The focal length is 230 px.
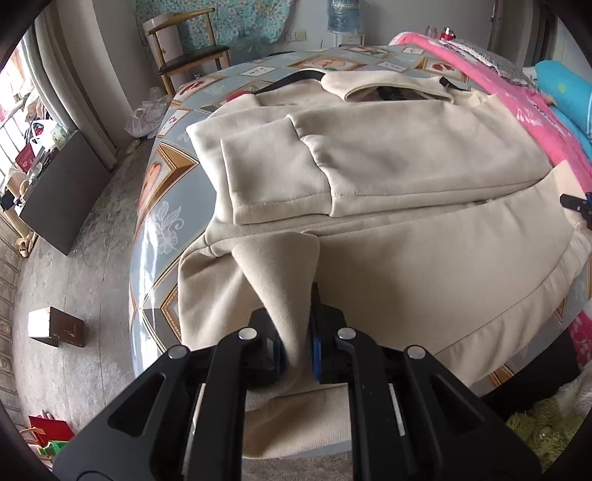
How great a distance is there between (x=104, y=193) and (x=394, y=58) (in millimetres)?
1465

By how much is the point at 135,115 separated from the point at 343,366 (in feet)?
5.358

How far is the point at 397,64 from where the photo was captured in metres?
0.380

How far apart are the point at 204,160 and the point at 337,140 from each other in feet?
0.401

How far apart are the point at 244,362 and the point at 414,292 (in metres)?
0.102

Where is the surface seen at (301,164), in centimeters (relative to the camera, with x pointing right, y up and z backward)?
(0.3, 5.2, -16.3)

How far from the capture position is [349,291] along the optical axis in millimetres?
123

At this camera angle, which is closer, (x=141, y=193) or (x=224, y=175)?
(x=224, y=175)

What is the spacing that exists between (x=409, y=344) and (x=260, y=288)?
87 millimetres

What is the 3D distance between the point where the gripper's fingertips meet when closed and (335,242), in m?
0.038

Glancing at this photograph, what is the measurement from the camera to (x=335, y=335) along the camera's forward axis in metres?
0.074

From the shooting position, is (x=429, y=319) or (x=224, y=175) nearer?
(x=429, y=319)

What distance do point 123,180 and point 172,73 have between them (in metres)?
0.648

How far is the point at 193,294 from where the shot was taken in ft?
0.426

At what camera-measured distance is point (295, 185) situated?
15.0 cm

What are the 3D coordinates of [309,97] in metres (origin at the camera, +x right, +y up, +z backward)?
(0.017, 0.181, -0.259)

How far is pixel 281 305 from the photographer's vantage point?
8.5 cm

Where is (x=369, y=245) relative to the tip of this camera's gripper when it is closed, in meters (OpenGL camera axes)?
(0.045, 0.028, -0.004)

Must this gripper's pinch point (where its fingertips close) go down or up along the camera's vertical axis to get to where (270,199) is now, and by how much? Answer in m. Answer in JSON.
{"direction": "up", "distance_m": 0.058}

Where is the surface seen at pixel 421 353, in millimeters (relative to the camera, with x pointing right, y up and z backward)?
(42, -40, -61)

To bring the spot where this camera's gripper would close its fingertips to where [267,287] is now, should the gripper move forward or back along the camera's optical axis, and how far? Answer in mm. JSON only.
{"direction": "back", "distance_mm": 42}

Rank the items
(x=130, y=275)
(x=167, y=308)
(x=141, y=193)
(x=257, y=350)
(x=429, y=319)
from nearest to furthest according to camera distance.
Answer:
(x=257, y=350), (x=429, y=319), (x=167, y=308), (x=130, y=275), (x=141, y=193)

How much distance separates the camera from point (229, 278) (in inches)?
5.25

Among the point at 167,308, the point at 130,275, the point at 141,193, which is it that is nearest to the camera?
the point at 167,308

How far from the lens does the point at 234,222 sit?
0.457 feet

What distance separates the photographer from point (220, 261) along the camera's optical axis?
0.458ft

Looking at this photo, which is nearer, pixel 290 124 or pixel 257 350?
pixel 257 350
